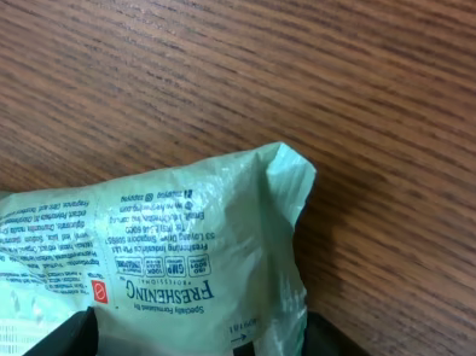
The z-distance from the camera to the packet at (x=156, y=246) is 8.0 cm.
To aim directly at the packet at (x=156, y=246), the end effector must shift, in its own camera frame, up.
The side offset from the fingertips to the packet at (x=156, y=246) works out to 0.9 cm left.
